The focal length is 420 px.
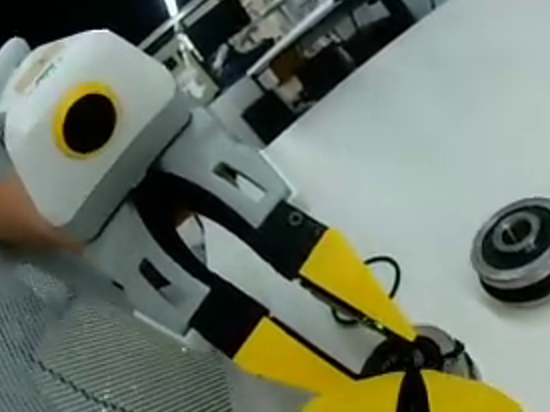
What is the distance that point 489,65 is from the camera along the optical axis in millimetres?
301

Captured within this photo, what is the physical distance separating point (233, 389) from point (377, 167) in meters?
0.185

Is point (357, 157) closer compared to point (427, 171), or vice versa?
point (427, 171)

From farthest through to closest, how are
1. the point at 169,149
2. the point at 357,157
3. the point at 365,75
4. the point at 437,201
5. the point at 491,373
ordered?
the point at 365,75, the point at 357,157, the point at 437,201, the point at 169,149, the point at 491,373

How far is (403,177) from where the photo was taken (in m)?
0.268

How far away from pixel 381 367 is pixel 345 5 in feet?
2.161

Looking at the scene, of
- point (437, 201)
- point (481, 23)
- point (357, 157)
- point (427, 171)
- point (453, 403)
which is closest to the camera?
point (453, 403)

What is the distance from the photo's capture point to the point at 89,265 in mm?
162

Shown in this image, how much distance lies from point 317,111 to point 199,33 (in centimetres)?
280.8

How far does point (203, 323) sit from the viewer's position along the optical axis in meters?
0.146

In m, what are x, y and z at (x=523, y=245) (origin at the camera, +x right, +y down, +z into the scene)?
(0.085, 0.016, 0.130)

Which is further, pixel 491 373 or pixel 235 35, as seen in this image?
pixel 235 35

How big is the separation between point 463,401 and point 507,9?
1.446ft

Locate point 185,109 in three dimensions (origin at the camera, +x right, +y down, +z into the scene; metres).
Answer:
(-0.037, -0.036, 0.161)

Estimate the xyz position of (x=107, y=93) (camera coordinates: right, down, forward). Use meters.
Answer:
(-0.060, -0.036, 0.135)

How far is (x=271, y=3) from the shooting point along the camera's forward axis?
3881 millimetres

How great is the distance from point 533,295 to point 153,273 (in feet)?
0.456

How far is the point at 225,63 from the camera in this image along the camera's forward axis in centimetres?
308.4

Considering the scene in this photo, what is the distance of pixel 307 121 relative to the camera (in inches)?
21.61

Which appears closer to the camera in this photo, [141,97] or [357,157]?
[141,97]

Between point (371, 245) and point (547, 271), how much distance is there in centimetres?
12.4

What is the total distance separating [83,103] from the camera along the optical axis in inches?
5.23

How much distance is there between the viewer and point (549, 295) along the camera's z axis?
0.121 meters
